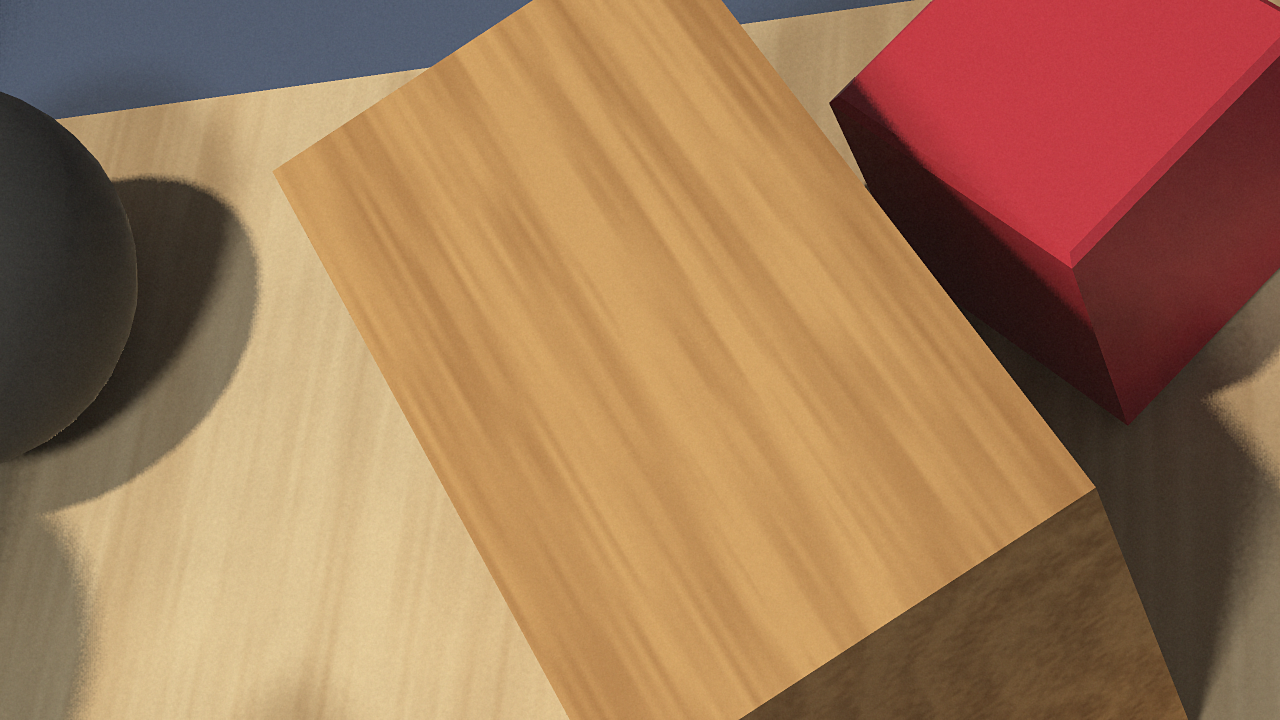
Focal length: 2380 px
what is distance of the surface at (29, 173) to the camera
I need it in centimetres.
35.9 cm
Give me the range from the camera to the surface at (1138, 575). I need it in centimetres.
31.8 cm
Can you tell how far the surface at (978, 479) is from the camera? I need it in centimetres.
25.2 cm
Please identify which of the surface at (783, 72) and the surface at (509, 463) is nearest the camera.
The surface at (509, 463)
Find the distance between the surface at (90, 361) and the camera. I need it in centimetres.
36.9 cm
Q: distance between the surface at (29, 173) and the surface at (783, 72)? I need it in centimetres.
11.9 cm
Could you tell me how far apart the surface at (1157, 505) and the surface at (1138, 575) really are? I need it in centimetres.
1.1 cm
